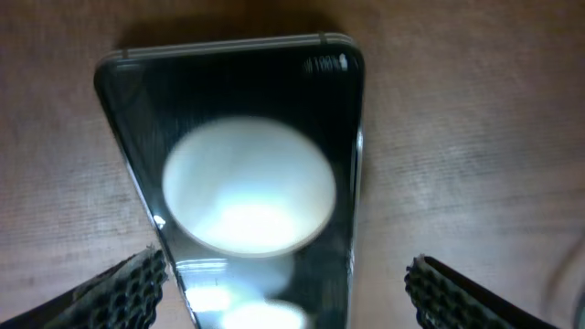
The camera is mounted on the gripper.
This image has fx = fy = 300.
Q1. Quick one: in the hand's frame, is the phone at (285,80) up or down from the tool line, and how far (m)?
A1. up by 0.058

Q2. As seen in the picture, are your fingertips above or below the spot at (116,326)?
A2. above

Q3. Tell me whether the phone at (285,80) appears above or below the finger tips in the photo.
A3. above

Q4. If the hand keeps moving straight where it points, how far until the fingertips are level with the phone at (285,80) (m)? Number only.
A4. 0.009

